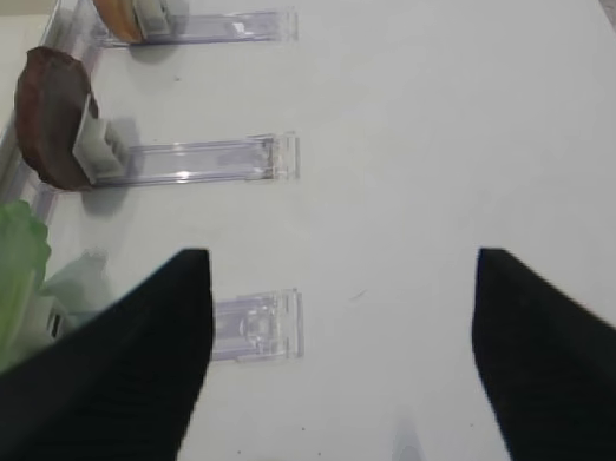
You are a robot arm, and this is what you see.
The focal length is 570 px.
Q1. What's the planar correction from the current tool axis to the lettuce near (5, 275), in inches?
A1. left 6.5 inches / down 3.4 inches

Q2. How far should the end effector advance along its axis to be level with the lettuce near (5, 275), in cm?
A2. approx. 14.3 centimetres

